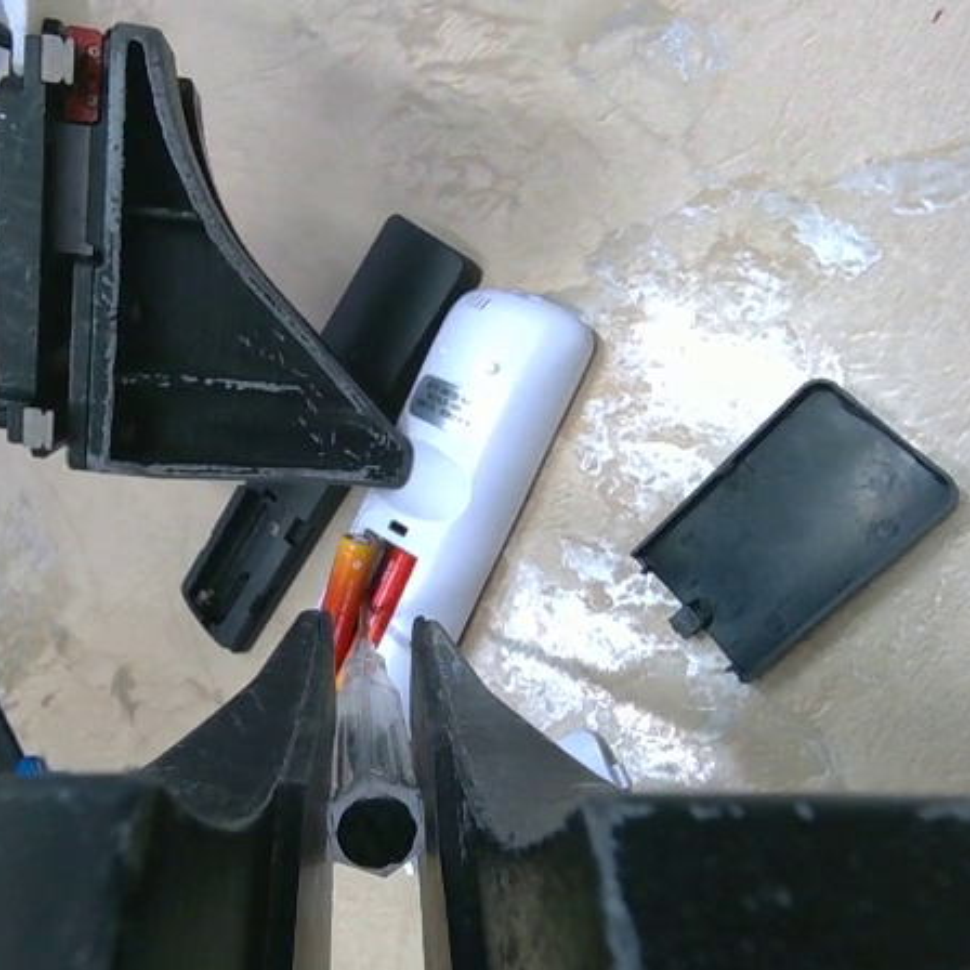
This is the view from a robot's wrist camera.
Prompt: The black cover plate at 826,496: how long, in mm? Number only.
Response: 59

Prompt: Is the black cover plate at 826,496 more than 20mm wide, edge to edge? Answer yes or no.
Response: yes

